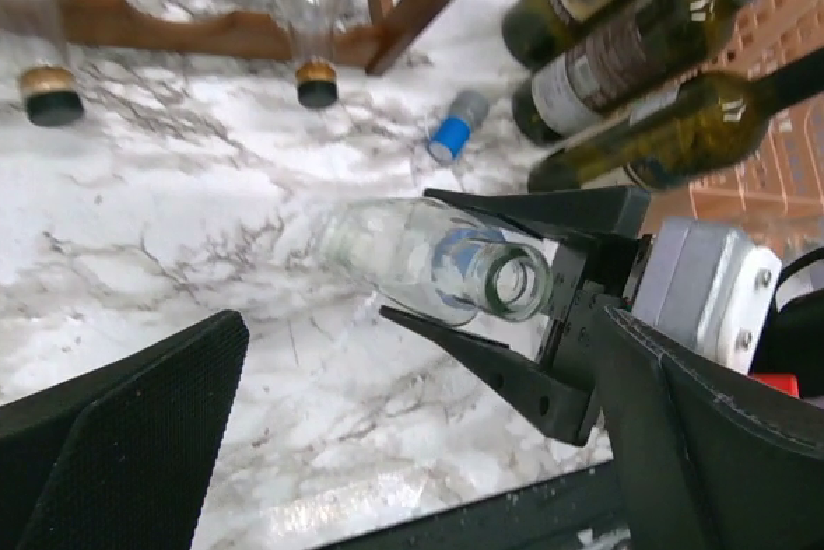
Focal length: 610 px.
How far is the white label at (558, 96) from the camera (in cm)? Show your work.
Real size ≈ 6.6 cm
Endpoints: (541, 68), (579, 131)
Apparent size = sqrt((579 - 541)^2 + (131 - 68)^2) = 74 px
Depth = focal length * real size / apparent size = 610 * 6.6 / 74 = 54.4 cm
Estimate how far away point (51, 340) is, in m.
0.354
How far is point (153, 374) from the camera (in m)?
0.100
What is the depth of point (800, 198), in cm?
67.8
